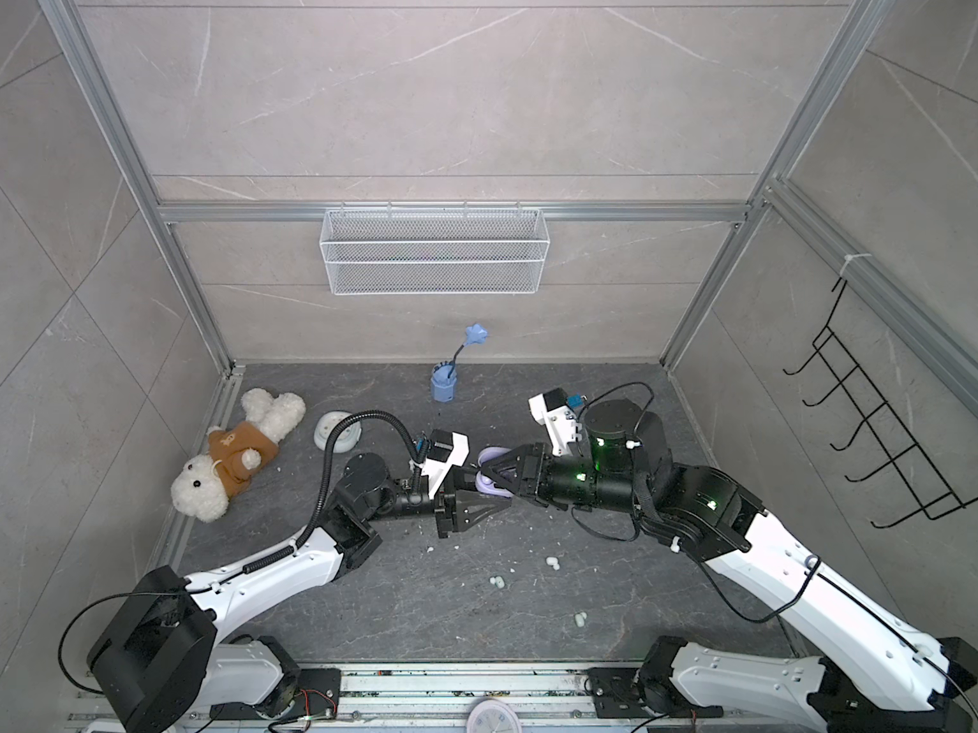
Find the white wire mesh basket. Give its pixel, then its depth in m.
(395, 258), 0.899 m
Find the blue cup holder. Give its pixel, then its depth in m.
(444, 374), 1.088 m
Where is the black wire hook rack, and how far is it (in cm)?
(851, 384), 74.0 cm
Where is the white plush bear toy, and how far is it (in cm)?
(272, 417), 98.6 cm
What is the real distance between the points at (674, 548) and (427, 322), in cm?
84.4
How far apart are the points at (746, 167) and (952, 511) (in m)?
0.667
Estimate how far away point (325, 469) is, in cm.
57.3
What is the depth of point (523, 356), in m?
1.252
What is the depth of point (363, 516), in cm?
59.3
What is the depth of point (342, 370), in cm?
121.7
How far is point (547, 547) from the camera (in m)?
0.916
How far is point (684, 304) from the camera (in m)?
1.131
